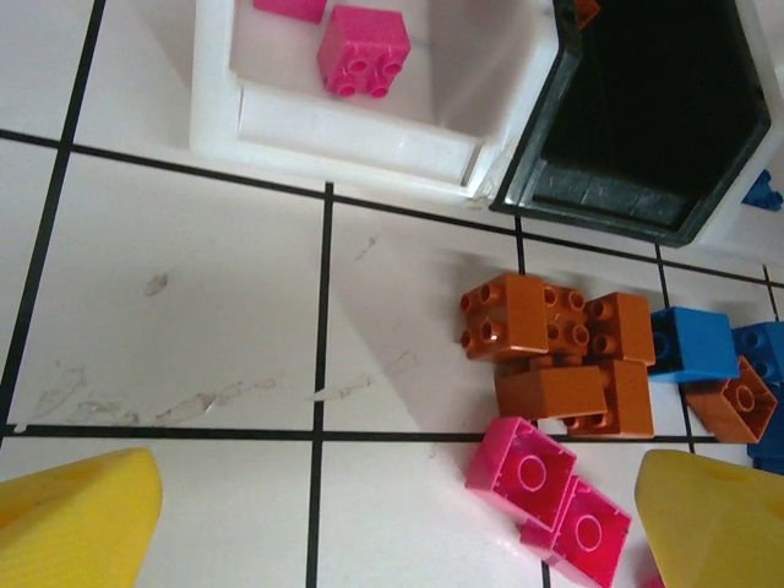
<question>After applying np.flipud to the image, which would appear lower, the magenta-pink lego near (365, 43) or the orange-brown lego near (736, 407)?</question>
<answer>the magenta-pink lego</answer>
<question>A lid slides in horizontally and hides the pink brick near (583, 545) only after hiding the orange-brown lego near (736, 407). From which side of the image does it enter: left or right?</question>
<answer>right</answer>
<question>To grab the orange-brown lego near (736, 407), should the gripper head right or left in the camera's view?</question>
<answer>right</answer>
<question>If the photo is cropped starting at the upper edge, would the orange-brown lego near (736, 407) be removed before the magenta-pink lego near (365, 43)?</question>
<answer>no</answer>
<question>If the wrist turned the camera away from the pink brick near (583, 545), would it be turning left or right?</question>
<answer>left</answer>
